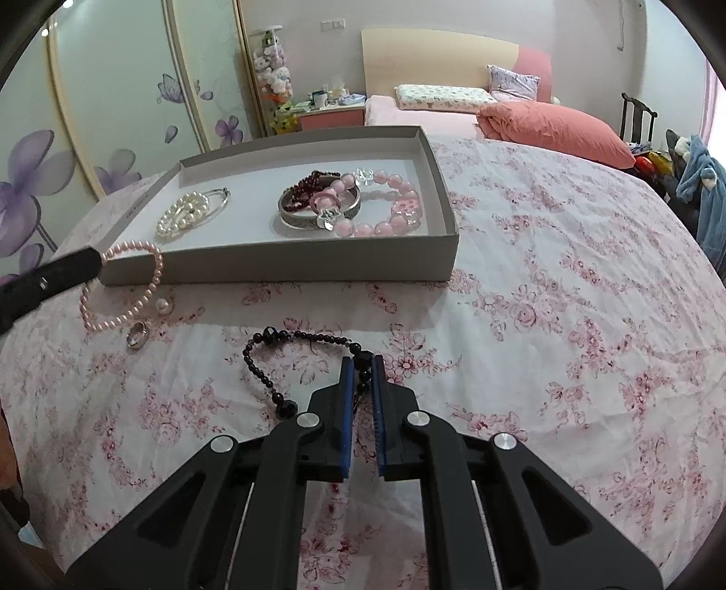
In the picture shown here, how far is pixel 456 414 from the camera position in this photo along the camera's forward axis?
0.370 ft

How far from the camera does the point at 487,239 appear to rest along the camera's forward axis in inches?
7.30

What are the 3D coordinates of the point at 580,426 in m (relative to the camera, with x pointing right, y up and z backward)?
(0.108, -0.065, -0.096)

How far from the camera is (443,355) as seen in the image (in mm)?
133

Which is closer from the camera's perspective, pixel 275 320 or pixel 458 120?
pixel 275 320

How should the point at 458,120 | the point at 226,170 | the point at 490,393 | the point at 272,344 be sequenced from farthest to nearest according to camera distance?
the point at 458,120, the point at 226,170, the point at 272,344, the point at 490,393

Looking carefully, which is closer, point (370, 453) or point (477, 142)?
point (370, 453)

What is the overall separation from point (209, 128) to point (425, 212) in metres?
1.71

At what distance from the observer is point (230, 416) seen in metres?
0.12

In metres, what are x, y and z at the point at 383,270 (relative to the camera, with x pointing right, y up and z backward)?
(0.012, 0.014, -0.157)

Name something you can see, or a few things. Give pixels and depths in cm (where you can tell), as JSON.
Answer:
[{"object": "loose pearl", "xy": [164, 305], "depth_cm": 16.8}, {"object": "black bead bracelet", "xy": [272, 341]}, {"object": "ring", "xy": [137, 336]}, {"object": "bed", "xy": [545, 295], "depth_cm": 14.9}]

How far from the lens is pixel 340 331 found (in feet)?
0.48

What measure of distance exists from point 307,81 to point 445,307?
7.490ft

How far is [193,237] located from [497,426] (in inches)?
10.62

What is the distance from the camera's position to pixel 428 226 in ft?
0.64

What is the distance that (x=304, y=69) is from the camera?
158.7 centimetres

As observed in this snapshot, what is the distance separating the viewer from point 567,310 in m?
0.14

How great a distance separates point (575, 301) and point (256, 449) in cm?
19.0
